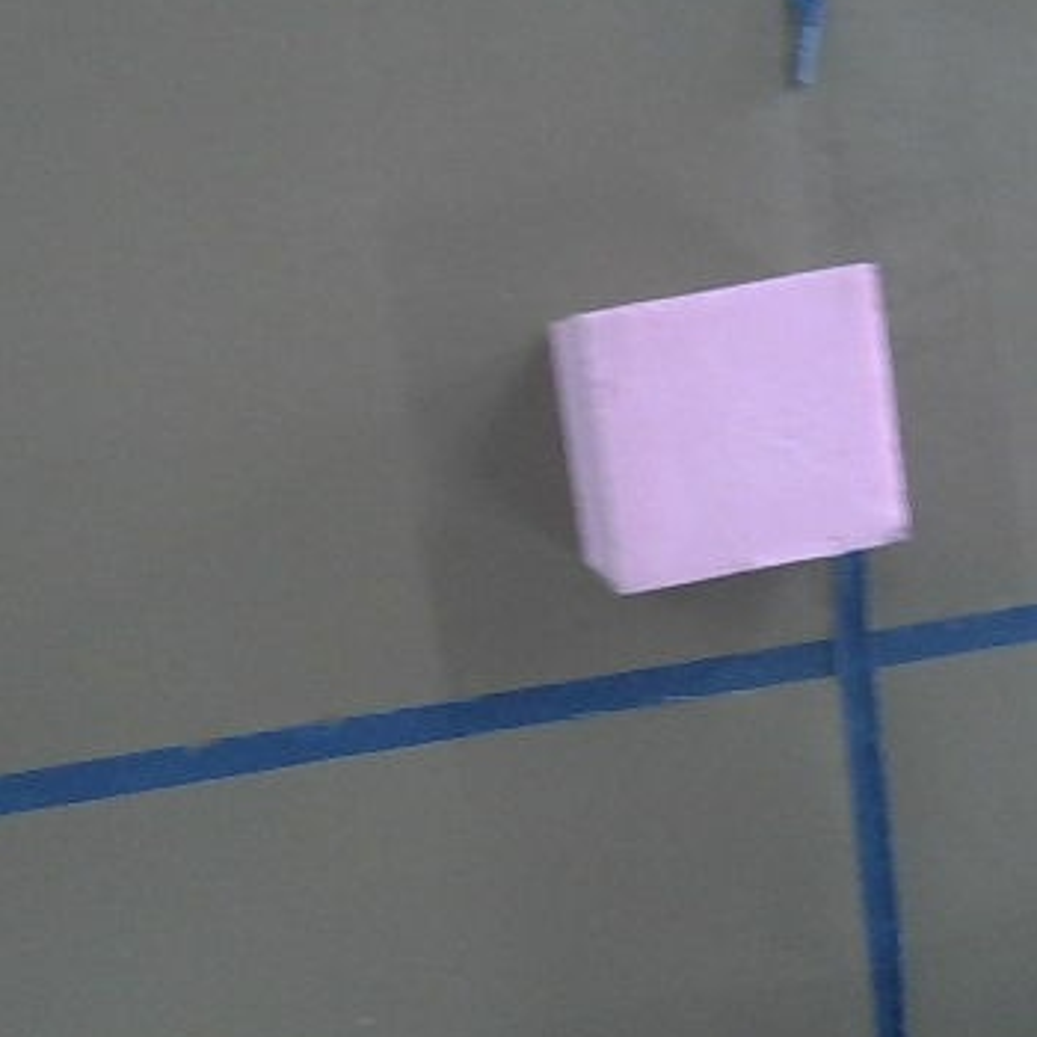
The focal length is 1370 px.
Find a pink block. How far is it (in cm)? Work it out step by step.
Location: (733, 439)
Edges: (708, 290), (758, 567)
Span in the image = sqrt((758 - 708)^2 + (567 - 290)^2) = 281 px
Real span ≈ 6.0 cm
Depth = focal length * real span / span in the image = 1370 * 6.0 / 281 = 29.3 cm
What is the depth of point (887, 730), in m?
0.361
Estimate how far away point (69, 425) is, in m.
0.333
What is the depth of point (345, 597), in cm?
34.2
